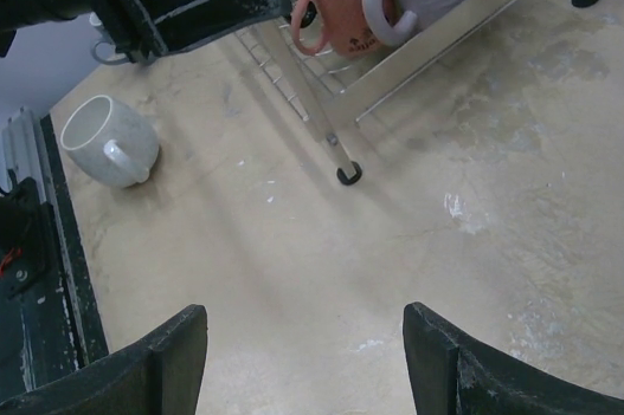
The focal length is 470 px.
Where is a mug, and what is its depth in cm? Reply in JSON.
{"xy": [108, 138], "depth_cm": 50.7}
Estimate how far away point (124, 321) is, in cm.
49.4
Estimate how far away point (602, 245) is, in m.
0.322
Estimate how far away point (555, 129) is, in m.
0.373
